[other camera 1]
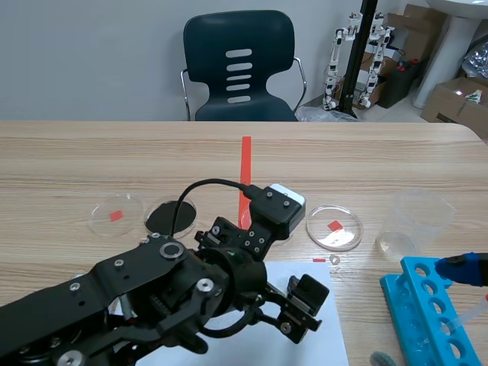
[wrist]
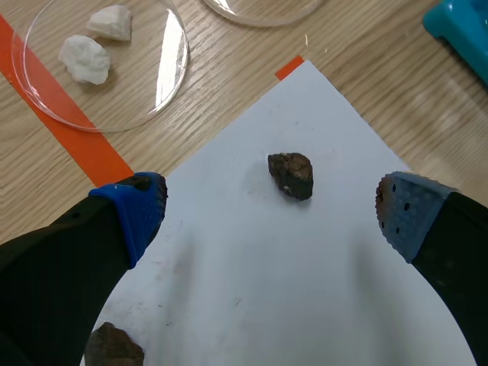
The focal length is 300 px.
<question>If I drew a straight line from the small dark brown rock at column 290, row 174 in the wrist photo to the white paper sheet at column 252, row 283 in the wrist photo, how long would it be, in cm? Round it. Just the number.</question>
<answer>6</answer>
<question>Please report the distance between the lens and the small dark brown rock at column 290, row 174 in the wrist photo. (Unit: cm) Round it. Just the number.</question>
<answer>14</answer>
